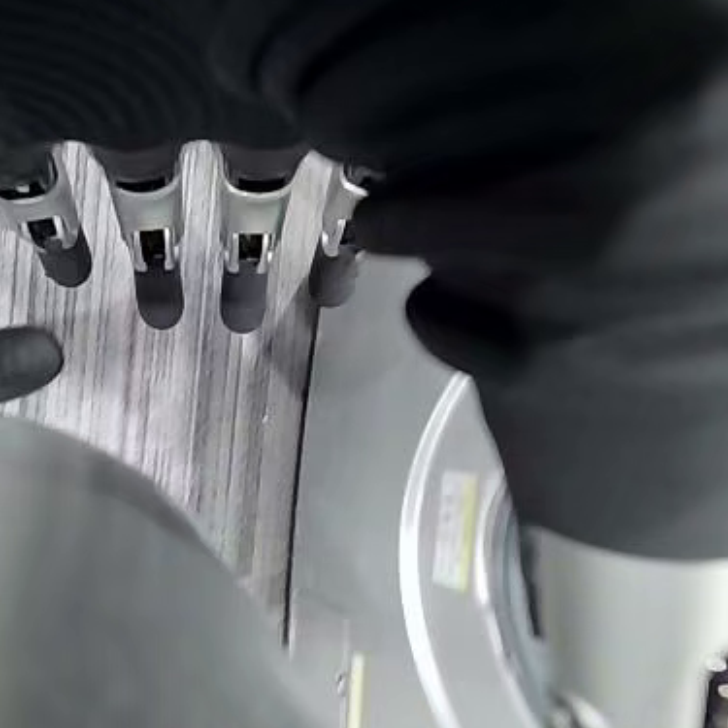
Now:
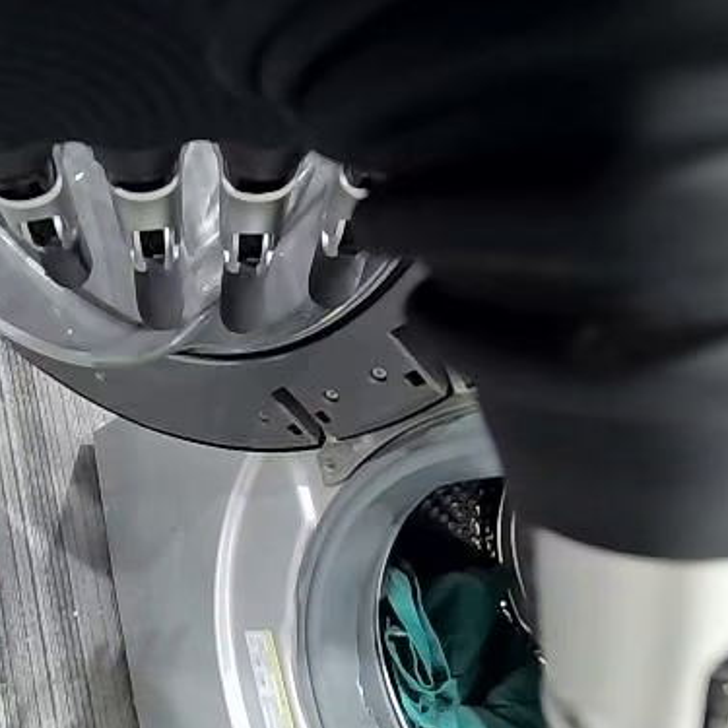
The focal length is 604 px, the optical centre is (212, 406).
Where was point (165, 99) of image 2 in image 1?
on the gripper
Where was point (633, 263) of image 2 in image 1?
on the gripper
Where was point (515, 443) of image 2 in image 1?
on the gripper
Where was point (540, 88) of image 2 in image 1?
on the gripper
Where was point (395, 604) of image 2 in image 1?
hidden
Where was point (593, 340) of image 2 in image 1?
on the gripper
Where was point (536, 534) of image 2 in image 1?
on the gripper
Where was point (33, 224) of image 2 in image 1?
on the gripper
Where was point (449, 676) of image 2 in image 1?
hidden
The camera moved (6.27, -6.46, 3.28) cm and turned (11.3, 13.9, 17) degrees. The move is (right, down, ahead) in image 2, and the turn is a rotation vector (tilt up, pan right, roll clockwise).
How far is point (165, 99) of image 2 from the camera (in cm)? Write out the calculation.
In image 1: it moves with the camera, so can't triangulate
Depth by eye ≈ 7.6 cm
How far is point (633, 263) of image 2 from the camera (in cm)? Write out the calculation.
In image 1: it moves with the camera, so can't triangulate
Depth by eye ≈ 5.5 cm
